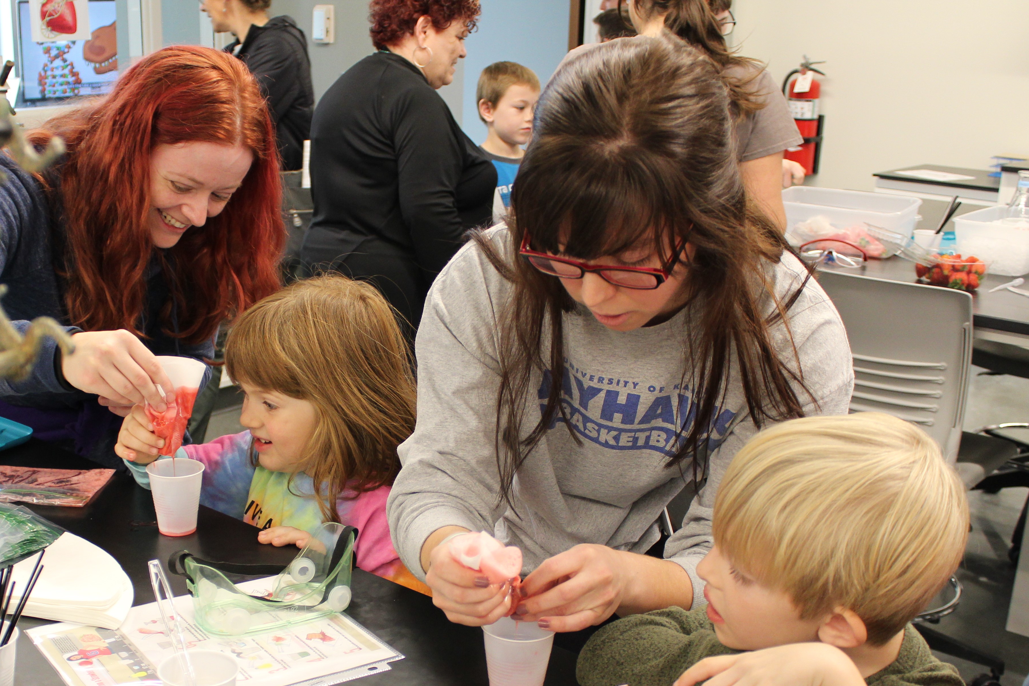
Does the woman wearing red eyeglasses at pixel (x=610, y=351) surpass 0.8 m in width?
=> no
The woman wearing red eyeglasses at pixel (x=610, y=351) or the dark rimmed eyeglasses at pixel (x=603, y=271): which one is nearer the camera?
=> the dark rimmed eyeglasses
